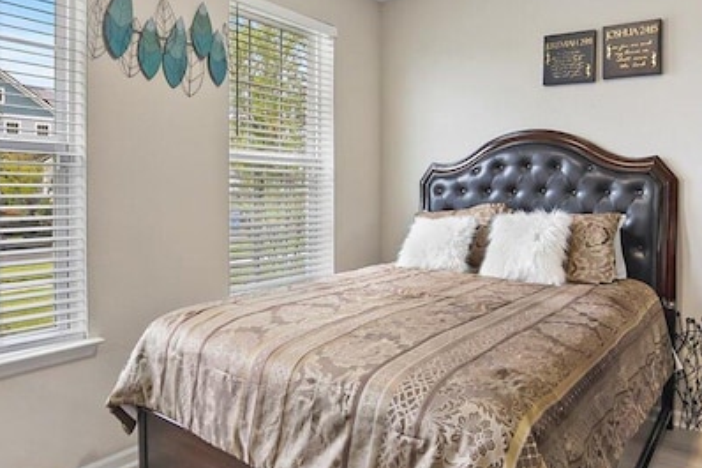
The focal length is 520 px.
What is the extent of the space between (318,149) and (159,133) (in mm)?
1246

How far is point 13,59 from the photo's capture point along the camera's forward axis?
83.2 inches

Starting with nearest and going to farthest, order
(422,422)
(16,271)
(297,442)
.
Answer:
(422,422) → (297,442) → (16,271)

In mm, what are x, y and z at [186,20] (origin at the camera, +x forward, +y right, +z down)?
(2660, -867, -1126)

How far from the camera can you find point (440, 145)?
12.2 ft

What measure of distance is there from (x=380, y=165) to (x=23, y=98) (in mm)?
2494

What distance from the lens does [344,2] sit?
3.64 metres

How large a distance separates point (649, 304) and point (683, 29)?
4.94 feet

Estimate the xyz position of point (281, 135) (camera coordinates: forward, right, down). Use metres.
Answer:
(3.33, -0.45, -0.65)

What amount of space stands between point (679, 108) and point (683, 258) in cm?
82

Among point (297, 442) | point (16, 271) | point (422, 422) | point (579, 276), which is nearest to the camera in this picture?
point (422, 422)

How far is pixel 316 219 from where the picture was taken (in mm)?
3639

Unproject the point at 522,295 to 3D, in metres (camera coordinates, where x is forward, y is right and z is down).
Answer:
(2.35, 0.76, 0.26)

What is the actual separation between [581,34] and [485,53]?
63 cm

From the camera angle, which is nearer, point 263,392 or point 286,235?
point 263,392

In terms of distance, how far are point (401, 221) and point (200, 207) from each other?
1689mm

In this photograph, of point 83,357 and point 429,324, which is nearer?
point 429,324

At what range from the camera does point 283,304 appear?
216 cm

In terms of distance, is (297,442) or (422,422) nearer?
(422,422)

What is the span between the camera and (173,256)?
272 centimetres

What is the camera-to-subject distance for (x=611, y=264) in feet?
8.75

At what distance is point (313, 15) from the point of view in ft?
11.1

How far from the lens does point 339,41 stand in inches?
142
